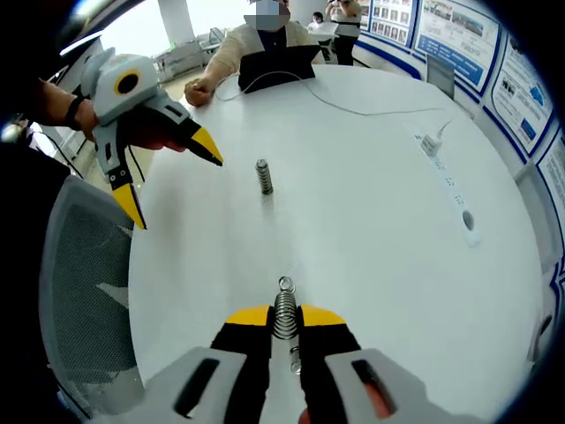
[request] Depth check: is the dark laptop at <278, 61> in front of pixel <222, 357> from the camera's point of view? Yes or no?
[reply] no
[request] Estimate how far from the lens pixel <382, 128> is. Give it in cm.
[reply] 31.8 cm
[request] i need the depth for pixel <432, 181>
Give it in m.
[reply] 0.256 m
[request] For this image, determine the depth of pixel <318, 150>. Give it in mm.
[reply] 289 mm
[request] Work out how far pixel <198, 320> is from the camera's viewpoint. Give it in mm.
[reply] 181 mm
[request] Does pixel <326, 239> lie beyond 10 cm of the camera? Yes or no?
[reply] yes
